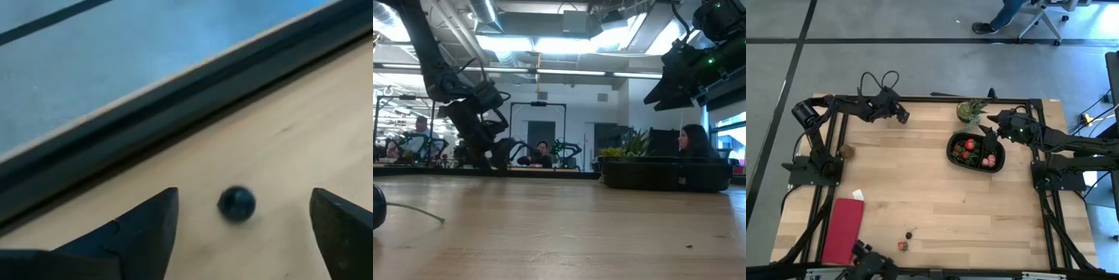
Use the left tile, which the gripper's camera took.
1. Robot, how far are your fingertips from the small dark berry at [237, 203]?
Something like 0.1 in.
